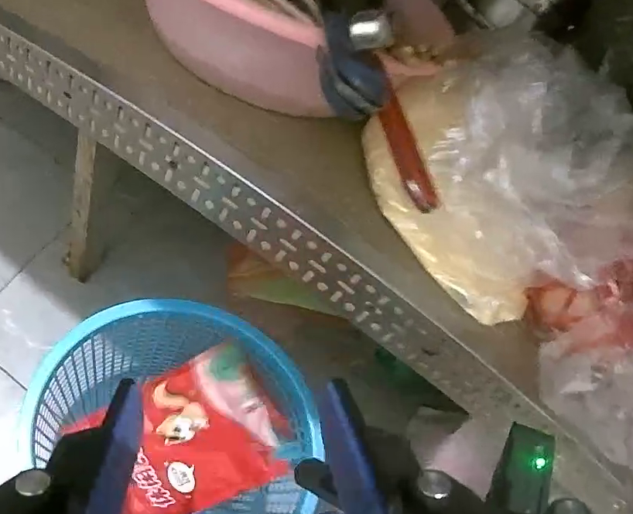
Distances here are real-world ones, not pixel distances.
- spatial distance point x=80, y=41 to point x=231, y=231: 18.7 cm.
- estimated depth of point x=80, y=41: 30.0 cm.
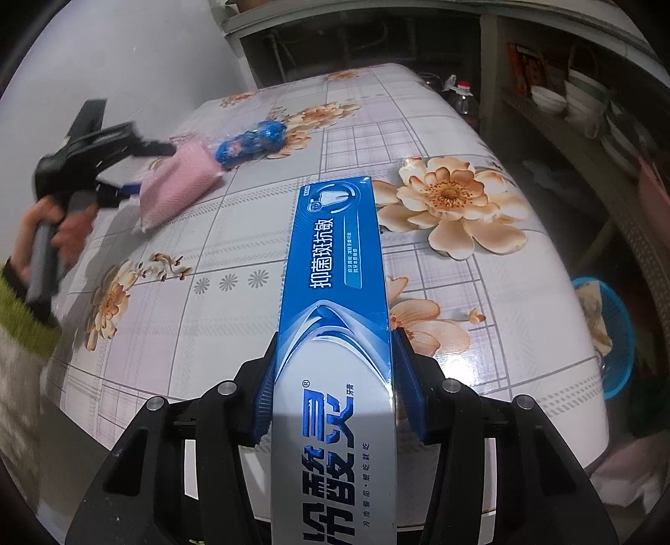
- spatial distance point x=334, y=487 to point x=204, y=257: 18.7 cm.
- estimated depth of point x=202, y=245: 19.8 cm.
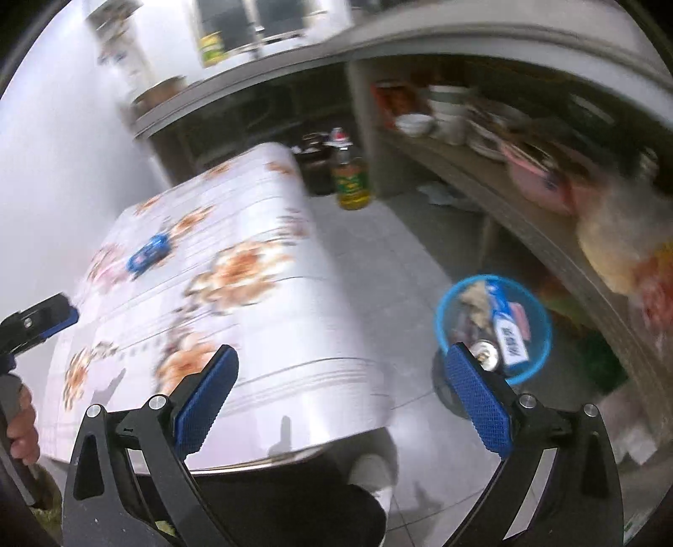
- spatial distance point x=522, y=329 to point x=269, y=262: 44.9 cm.
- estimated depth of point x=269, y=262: 27.3 cm.
